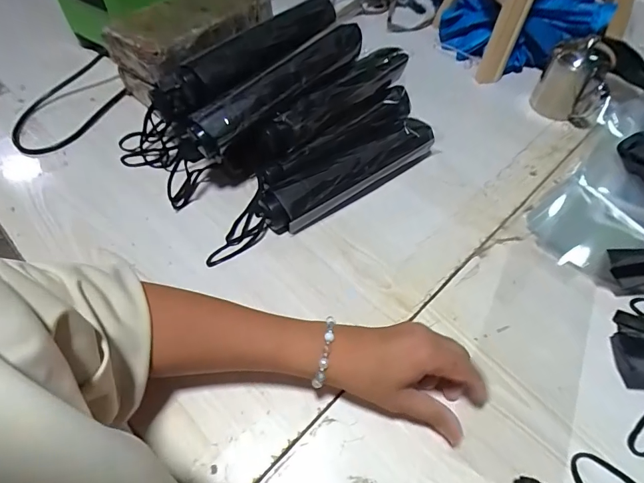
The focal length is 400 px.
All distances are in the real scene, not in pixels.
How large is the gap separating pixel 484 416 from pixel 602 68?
0.499 meters

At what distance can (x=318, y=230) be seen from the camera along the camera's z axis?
1.504 feet

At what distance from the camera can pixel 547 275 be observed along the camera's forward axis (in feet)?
1.429

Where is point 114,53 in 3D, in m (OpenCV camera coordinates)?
(-0.281, -0.254, 0.537)

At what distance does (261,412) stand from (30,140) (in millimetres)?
491

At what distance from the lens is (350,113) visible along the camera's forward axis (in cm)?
51.2

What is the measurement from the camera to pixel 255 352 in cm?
32.2

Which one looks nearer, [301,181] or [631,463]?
[631,463]

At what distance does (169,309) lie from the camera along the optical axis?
12.23 inches

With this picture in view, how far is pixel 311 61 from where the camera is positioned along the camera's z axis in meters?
0.472

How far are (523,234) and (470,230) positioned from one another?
2.40 inches

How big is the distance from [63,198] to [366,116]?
39.2 cm

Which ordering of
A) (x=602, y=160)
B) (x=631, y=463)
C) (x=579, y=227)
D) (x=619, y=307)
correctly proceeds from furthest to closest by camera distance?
(x=602, y=160)
(x=579, y=227)
(x=619, y=307)
(x=631, y=463)

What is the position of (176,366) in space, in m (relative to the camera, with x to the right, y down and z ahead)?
(-0.115, 0.099, 0.313)

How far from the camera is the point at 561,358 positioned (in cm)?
37.8

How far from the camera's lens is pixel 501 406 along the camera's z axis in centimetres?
35.3

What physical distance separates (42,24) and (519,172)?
2.596 feet

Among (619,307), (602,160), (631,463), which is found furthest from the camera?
(602,160)

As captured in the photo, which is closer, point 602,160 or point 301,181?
point 301,181

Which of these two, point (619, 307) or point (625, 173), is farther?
point (625, 173)

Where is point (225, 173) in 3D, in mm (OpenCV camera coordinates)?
(-123, -87, 503)

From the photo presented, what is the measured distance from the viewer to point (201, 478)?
12.44 inches

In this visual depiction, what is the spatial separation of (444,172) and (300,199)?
0.206 metres
